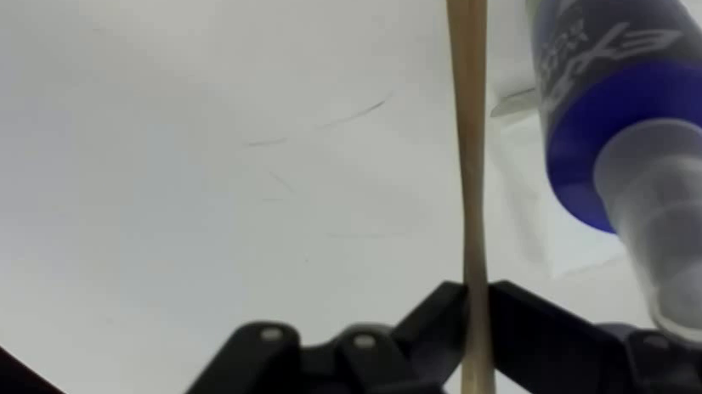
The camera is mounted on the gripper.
At what distance from the camera does the blue spray bottle at (645,95) appear? Measure in cm. Use a full sentence. Answer: The blue spray bottle at (645,95) appears at a camera distance of 16.2 cm.
What distance is the spot at (568,13) from the camera at? Measure in cm. Use a full sentence. Answer: From the viewpoint of this photo, the spot at (568,13) is 21.3 cm away.
What distance separates the spot at (379,156) from the camera? Measure in cm. Use a full sentence. Answer: The camera's distance to the spot at (379,156) comes out to 34.3 cm.
